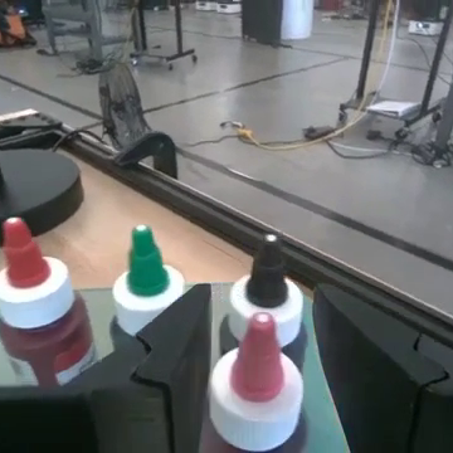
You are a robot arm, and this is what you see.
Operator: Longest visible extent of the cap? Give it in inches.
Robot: Around 0.9 inches long.
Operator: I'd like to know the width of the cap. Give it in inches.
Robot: roughly 0.5 inches
